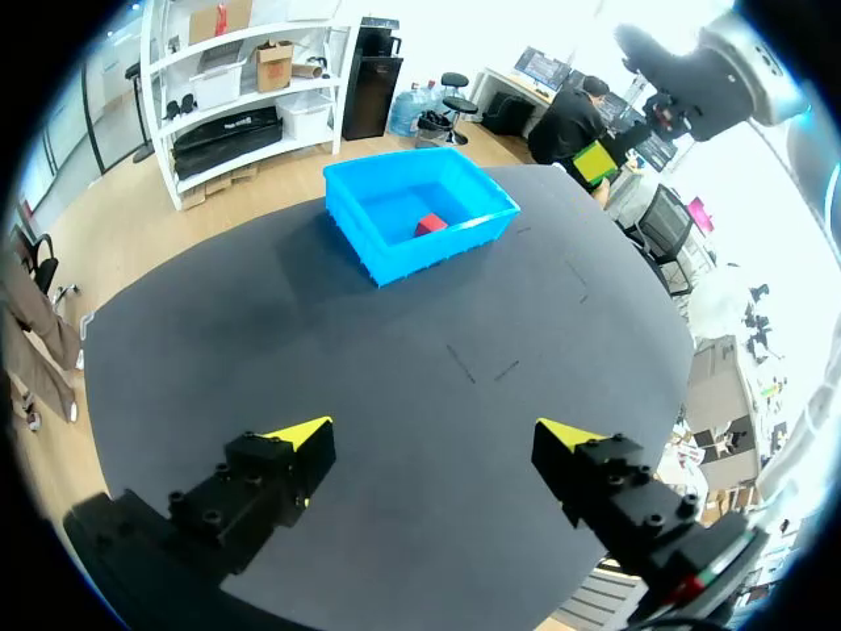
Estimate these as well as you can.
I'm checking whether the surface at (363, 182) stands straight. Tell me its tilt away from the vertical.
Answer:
5 degrees
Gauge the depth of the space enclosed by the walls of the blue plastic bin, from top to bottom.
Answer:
67 mm
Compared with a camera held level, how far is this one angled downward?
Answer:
59 degrees
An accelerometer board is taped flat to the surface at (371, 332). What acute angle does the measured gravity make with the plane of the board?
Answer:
90 degrees
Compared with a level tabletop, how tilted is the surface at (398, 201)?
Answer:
4 degrees
